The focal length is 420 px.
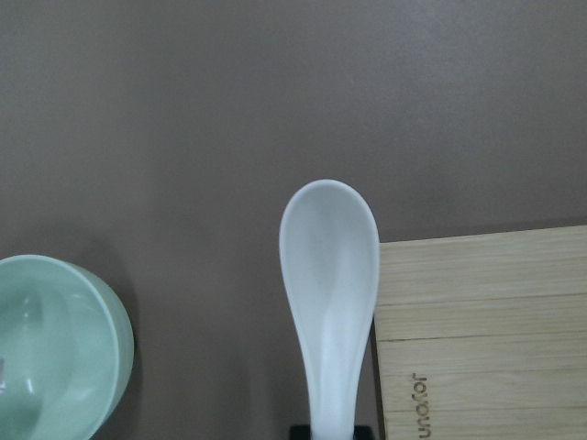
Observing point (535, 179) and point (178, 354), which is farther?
point (178, 354)

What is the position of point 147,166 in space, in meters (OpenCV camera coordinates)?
(-0.116, -0.041, 0.334)

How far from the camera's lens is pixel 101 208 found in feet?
1.11

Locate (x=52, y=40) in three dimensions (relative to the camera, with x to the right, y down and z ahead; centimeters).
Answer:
(-20.5, -15.1, 35.8)

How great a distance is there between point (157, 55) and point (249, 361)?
0.25m

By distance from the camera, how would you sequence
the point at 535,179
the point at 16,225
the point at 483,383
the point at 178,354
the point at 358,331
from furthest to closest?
the point at 16,225 > the point at 178,354 > the point at 535,179 > the point at 483,383 > the point at 358,331

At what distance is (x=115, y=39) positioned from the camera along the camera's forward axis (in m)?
0.35

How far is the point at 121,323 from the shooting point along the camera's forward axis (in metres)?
0.28

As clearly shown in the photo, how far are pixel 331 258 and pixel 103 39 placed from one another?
302 millimetres

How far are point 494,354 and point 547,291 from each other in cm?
5.1

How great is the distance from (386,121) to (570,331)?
0.592 feet

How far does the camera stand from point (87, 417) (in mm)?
303

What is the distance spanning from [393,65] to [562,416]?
25.6 cm

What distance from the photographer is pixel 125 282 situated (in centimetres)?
32.8

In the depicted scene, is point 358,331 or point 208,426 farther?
point 208,426

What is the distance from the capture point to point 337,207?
0.18m

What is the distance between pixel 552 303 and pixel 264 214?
19.8 centimetres

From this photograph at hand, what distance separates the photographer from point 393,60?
31.1cm

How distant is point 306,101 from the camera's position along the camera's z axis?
318 millimetres

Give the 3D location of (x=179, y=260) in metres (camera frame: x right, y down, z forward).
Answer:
(-0.088, 0.032, 0.322)

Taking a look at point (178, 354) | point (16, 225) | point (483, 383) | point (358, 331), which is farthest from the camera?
point (16, 225)

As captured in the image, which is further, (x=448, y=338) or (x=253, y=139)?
(x=253, y=139)

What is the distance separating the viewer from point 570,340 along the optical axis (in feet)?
0.85
